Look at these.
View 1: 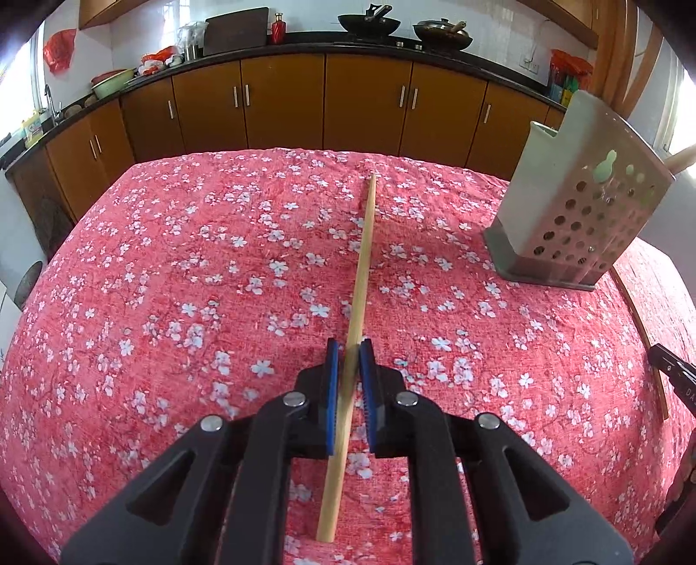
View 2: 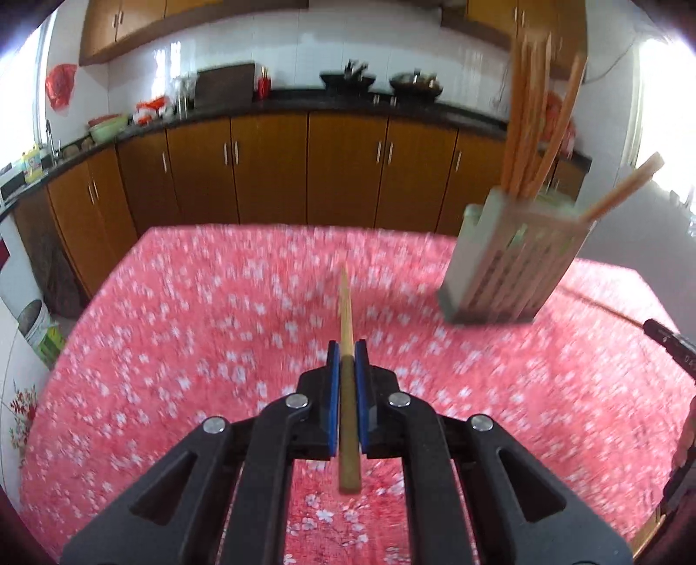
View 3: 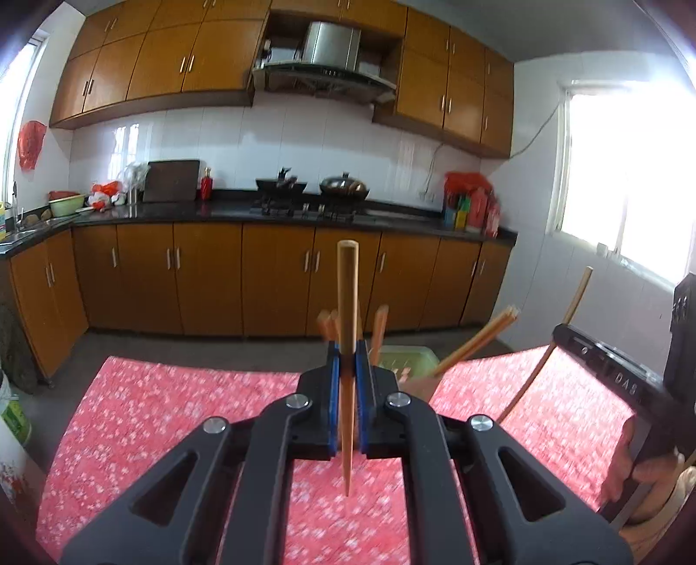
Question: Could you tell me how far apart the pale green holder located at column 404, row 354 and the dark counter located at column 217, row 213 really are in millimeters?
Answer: 1274 mm.

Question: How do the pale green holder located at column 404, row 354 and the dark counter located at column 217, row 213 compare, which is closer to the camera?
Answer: The pale green holder.

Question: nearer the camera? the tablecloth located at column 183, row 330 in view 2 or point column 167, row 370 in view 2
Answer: Point column 167, row 370 in view 2.

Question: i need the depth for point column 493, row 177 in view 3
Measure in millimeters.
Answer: 2003 mm.

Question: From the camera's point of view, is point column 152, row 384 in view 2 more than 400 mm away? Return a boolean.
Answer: False

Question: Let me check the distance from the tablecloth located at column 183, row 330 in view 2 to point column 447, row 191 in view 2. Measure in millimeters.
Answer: 1474 mm.

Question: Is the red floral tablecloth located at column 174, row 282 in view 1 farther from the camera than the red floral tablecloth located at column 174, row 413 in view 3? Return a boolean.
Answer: False

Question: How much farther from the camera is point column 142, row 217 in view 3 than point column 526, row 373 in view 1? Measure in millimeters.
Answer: 941 mm.

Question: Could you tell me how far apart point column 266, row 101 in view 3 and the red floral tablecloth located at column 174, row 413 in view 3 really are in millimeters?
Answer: 1915 mm.

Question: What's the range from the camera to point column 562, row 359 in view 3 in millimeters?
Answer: 623 mm.

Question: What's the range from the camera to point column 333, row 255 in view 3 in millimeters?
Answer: 1466 mm.

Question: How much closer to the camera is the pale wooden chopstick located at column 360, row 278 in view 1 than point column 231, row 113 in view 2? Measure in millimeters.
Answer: 843 mm.

